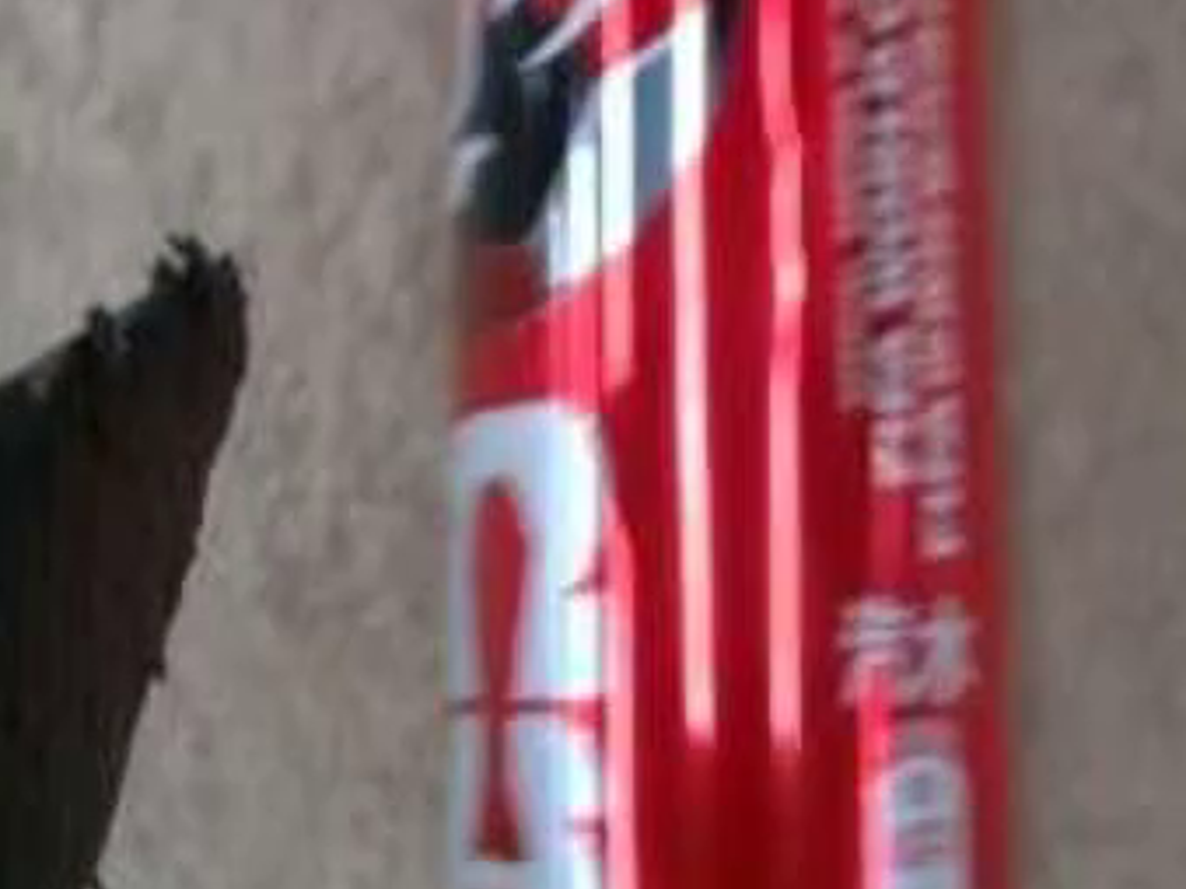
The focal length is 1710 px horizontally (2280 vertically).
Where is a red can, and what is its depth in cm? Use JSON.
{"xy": [729, 152], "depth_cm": 15.6}
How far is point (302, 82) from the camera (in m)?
0.214
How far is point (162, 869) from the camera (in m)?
0.205
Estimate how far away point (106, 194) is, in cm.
21.5
